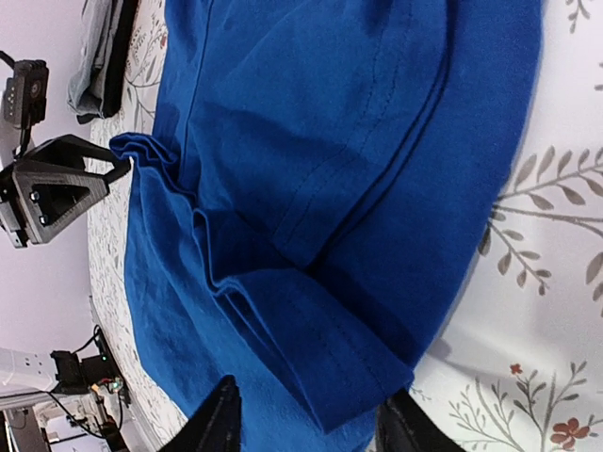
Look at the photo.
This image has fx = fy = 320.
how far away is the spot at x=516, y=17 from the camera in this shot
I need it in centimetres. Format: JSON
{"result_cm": 6.5}
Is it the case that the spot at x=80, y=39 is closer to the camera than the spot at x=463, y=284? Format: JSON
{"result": false}
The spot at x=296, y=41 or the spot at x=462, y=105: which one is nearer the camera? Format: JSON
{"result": "spot at x=462, y=105"}
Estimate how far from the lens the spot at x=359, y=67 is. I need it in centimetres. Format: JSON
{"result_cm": 9.5}
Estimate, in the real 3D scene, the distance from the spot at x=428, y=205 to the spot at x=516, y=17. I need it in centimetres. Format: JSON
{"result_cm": 6.5}
